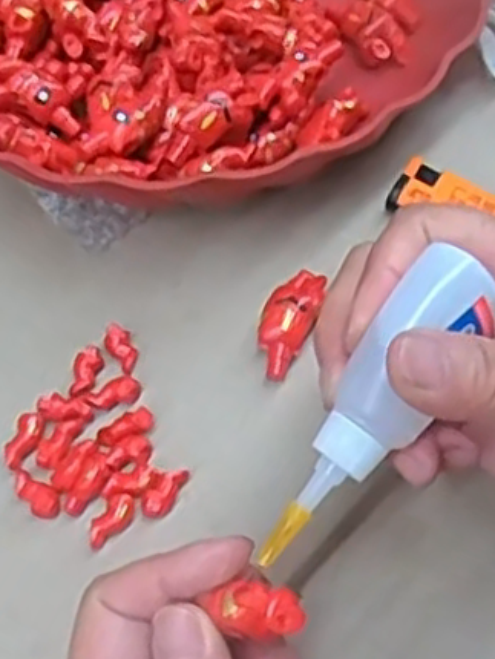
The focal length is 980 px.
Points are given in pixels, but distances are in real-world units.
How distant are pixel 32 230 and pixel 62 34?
7.6cm

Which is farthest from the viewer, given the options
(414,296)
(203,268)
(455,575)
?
(203,268)

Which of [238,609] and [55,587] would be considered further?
[55,587]

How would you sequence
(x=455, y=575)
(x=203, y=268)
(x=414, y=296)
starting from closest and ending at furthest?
(x=414, y=296) < (x=455, y=575) < (x=203, y=268)

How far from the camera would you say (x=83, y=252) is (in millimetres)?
363

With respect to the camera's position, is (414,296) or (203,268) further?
(203,268)

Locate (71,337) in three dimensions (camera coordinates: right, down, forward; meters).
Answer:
(-0.061, 0.003, 0.346)

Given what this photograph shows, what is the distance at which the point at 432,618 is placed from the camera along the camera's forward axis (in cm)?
29.9

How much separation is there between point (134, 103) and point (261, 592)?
0.18 m

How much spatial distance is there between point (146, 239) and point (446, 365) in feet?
0.53

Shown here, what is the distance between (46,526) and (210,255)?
0.364 ft

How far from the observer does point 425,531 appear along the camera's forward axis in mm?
306

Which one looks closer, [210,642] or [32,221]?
[210,642]

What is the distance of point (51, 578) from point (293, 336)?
0.356 feet

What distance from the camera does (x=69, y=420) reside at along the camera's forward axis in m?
0.33

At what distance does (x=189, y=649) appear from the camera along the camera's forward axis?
243mm

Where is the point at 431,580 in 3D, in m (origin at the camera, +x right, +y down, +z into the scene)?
(0.057, 0.078, 0.302)

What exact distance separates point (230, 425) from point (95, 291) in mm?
71

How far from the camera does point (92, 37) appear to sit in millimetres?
371

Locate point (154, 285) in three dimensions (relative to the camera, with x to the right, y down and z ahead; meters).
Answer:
(-0.033, -0.016, 0.355)

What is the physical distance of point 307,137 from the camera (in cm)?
35.9

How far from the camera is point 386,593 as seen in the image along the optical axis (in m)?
0.30

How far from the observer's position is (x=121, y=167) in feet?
1.10
